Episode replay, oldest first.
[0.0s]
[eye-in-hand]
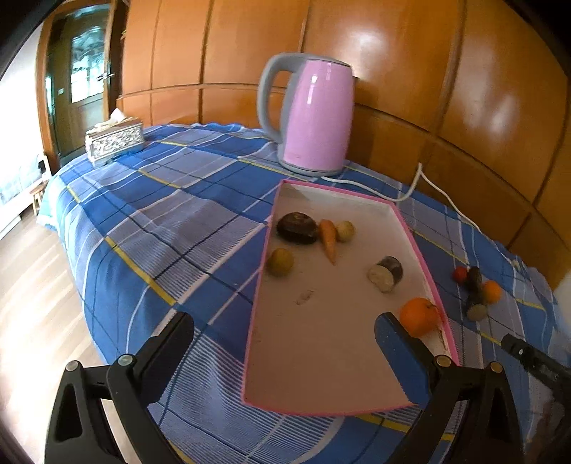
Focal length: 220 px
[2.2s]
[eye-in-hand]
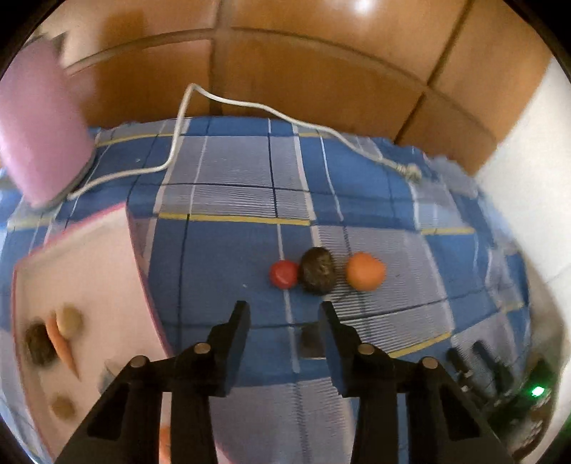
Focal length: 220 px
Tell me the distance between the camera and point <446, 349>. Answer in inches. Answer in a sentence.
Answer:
The estimated depth of point <446, 349> from the camera is 7.7 inches.
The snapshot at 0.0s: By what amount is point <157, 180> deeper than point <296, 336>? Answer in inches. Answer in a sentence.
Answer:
The front-to-back separation from point <296, 336> back to point <157, 180> is 7.0 inches.
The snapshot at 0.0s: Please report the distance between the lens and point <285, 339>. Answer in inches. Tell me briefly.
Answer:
The picture puts point <285, 339> at a depth of 6.9 inches.
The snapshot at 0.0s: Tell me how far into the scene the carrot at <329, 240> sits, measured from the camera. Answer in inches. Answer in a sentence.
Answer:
The camera is separated from the carrot at <329, 240> by 10.1 inches.
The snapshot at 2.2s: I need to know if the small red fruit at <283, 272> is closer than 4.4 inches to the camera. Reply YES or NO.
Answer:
NO
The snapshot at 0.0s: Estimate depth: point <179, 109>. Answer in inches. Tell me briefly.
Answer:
The z-distance from the camera to point <179, 109> is 27.6 inches.
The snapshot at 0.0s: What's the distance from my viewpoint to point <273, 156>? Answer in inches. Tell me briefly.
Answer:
The camera sees point <273, 156> at a depth of 18.7 inches.
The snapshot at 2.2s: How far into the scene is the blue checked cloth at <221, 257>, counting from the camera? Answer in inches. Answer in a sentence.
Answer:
Measured from the camera, the blue checked cloth at <221, 257> is 7.9 inches away.
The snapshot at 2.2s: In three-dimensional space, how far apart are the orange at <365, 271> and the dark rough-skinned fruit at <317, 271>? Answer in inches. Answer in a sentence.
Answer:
The real-world distance between the orange at <365, 271> and the dark rough-skinned fruit at <317, 271> is approximately 1.9 inches.
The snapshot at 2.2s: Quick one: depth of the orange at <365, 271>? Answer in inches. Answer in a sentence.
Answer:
In camera coordinates, the orange at <365, 271> has a depth of 7.6 inches.
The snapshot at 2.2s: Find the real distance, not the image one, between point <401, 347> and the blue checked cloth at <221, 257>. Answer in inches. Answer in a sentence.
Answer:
Point <401, 347> and the blue checked cloth at <221, 257> are 8.1 inches apart.
